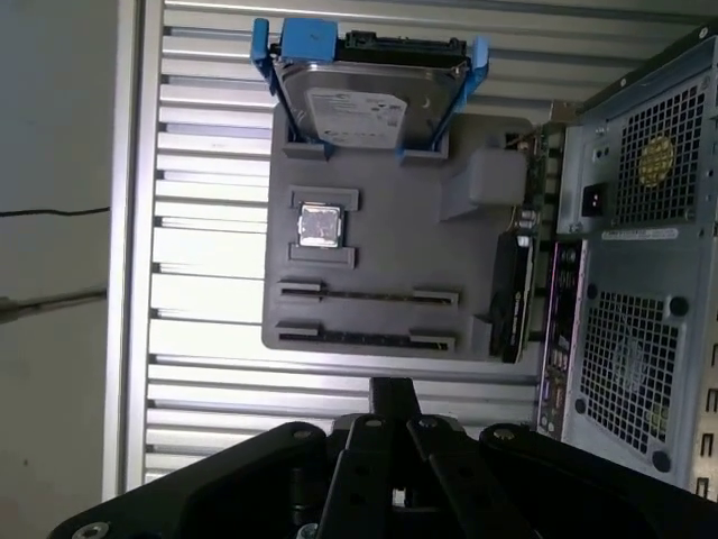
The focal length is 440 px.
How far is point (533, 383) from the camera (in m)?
0.385
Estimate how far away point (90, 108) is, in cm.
116.0
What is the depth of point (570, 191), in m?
0.366
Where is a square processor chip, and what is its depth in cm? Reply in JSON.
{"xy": [320, 221], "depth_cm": 35.5}
